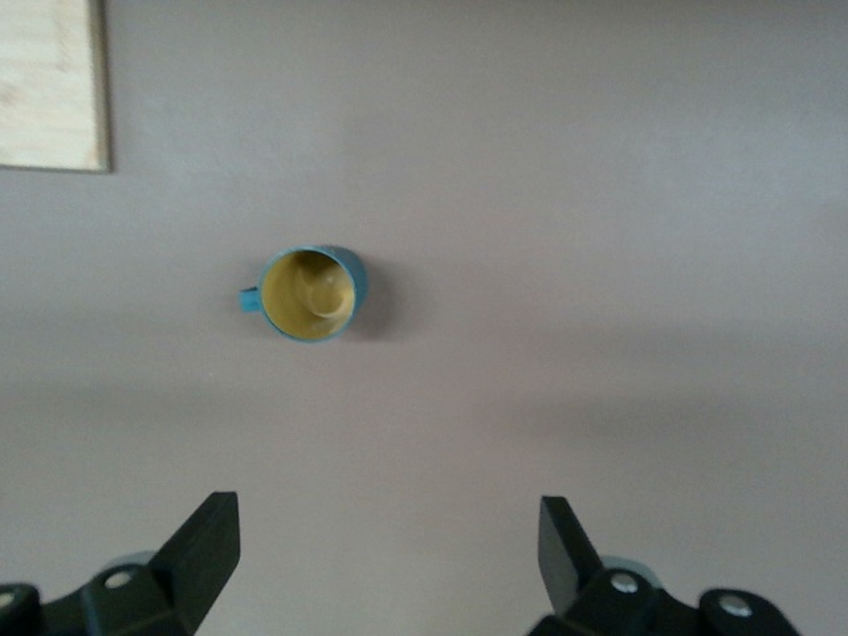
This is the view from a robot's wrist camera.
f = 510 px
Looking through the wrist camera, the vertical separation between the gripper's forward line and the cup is 46 mm up.
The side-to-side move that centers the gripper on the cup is 105 mm left.
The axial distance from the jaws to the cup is 368 mm.
